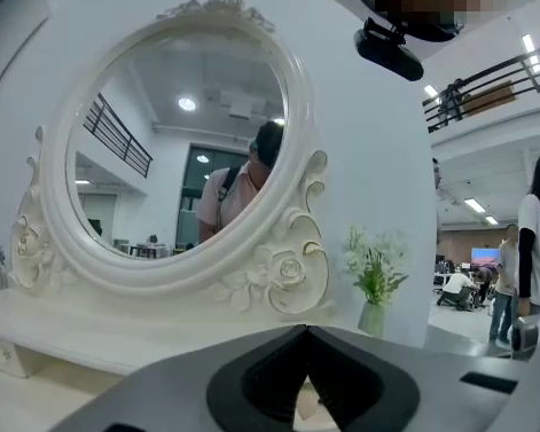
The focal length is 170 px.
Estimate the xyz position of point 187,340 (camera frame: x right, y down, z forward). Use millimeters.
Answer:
(-121, 164, 197)

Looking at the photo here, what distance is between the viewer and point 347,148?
406 millimetres

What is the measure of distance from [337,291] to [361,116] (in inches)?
19.71

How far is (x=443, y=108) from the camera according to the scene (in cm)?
225.4

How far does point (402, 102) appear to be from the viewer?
0.532m

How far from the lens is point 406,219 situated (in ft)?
1.442

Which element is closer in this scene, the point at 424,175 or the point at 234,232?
the point at 234,232

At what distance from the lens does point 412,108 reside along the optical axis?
1.811ft

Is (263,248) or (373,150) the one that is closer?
(263,248)

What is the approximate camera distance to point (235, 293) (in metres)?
0.262

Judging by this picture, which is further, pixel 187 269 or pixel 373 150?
pixel 373 150

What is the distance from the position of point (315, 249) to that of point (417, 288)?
1.574 ft

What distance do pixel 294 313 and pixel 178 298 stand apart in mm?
191

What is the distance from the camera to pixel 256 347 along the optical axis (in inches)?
2.86

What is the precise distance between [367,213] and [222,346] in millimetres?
426

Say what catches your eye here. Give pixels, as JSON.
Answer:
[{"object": "oval mirror", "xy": [174, 149]}]

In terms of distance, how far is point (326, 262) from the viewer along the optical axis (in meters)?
0.293

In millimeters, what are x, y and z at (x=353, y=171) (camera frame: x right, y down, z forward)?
(205, -118, 400)
